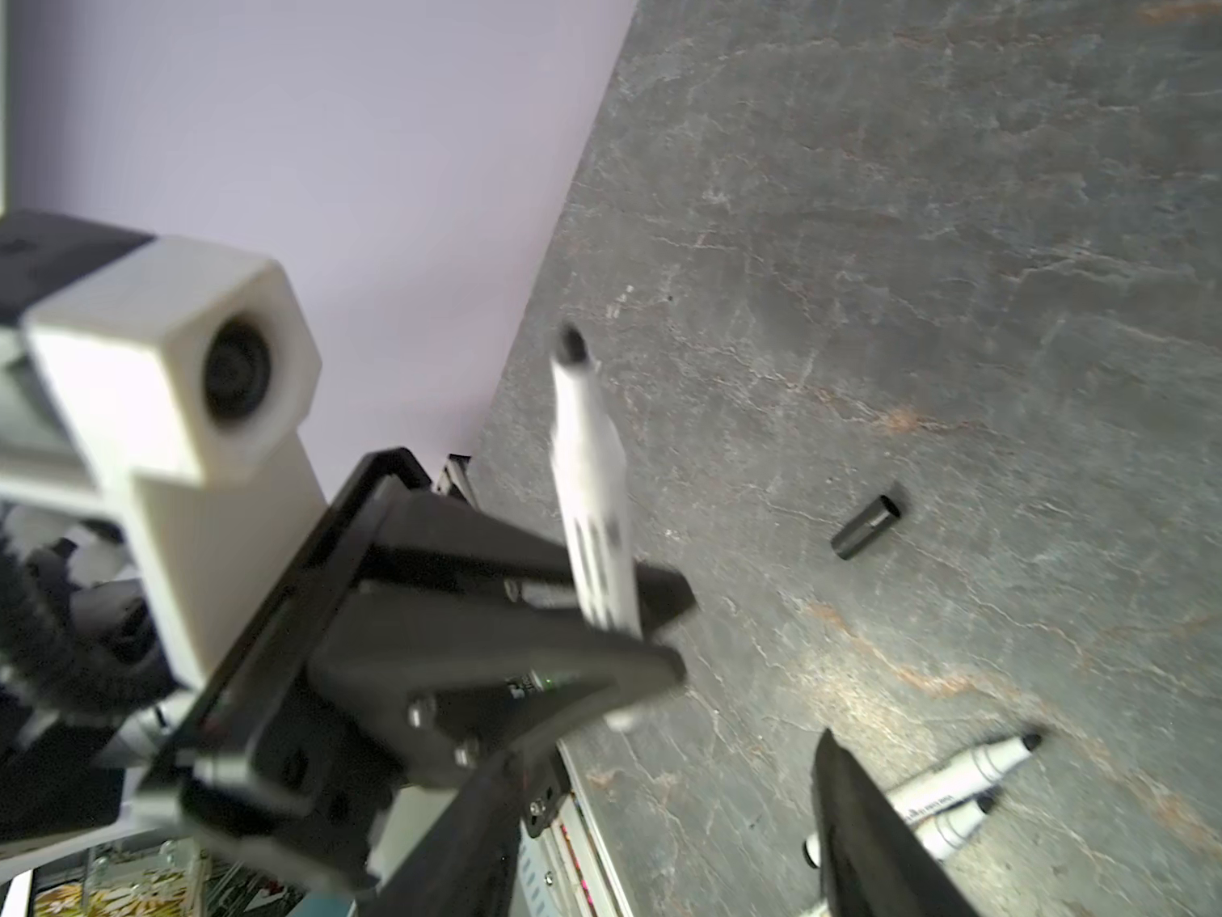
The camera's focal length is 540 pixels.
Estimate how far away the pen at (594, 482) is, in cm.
9.9
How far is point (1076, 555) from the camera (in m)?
0.208
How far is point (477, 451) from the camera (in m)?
0.639
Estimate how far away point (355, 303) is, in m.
0.530
